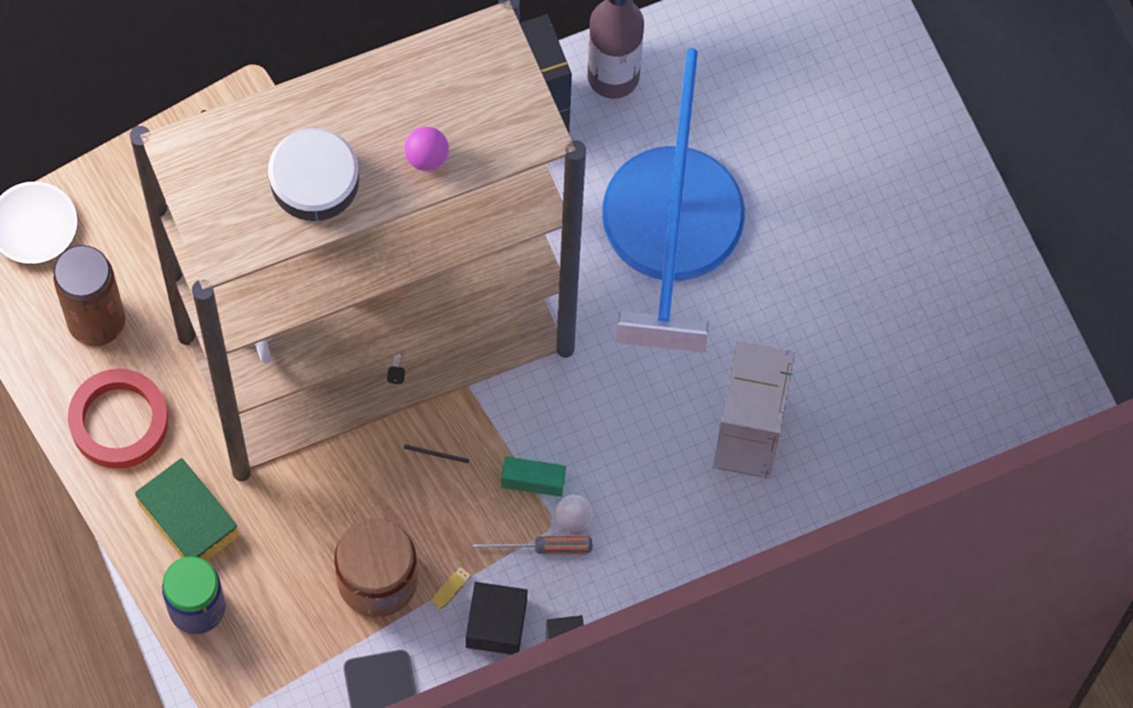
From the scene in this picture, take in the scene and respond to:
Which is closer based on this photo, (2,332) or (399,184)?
(399,184)

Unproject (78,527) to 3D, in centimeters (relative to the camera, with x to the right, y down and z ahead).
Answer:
(-65.3, 23.3, 488.9)

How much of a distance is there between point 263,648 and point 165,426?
0.27 m

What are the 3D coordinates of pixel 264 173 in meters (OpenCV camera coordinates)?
(-0.289, -0.172, 3.493)

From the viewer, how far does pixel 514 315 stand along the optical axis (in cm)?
404.1

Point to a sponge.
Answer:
(187,512)

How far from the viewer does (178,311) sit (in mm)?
3928

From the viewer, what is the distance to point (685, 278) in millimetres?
4056

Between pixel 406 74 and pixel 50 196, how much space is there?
688 mm

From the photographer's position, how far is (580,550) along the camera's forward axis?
3.94m

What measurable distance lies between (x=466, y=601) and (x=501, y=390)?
0.798ft

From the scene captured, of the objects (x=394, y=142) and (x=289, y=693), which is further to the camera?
(x=289, y=693)

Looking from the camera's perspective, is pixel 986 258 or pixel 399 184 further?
pixel 986 258

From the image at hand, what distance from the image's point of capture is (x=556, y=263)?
386.4cm

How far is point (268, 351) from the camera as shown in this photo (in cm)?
376.0

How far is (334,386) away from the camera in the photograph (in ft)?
13.15

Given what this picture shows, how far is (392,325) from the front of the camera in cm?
383.7

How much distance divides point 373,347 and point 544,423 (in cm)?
26.5
